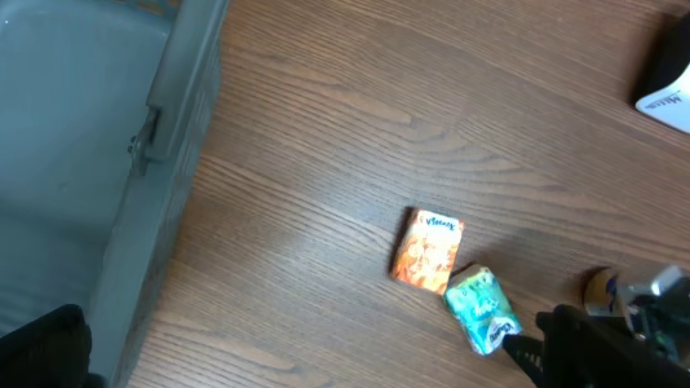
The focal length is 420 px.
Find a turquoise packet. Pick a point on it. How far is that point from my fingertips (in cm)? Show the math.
Where the fingertips would meet: pixel (292, 330), depth: about 9.5 cm
Turquoise packet: pixel (477, 301), depth: about 41.0 cm
Forward = object depth - fingertip depth = 41.0 - 9.5 = 31.5 cm
Right of the fingertips: about 17.8 cm
Down from the fingertips: about 8.4 cm
Straight-line distance = sqrt(forward^2 + right^2 + down^2) = sqrt(31.5^2 + 17.8^2 + 8.4^2) = 37.1 cm
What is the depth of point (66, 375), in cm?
8.7
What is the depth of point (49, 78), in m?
0.405
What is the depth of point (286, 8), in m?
0.442
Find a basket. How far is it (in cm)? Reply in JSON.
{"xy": [52, 53], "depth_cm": 40.6}
